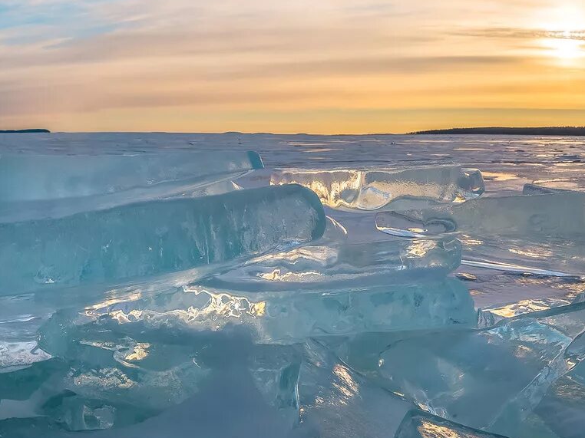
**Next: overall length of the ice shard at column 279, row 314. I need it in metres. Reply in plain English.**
End to end, the ice shard at column 279, row 314 spans about 0.8 metres.

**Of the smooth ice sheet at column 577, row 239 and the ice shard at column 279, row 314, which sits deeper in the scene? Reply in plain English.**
Of the smooth ice sheet at column 577, row 239 and the ice shard at column 279, row 314, the camera is farther from the smooth ice sheet.

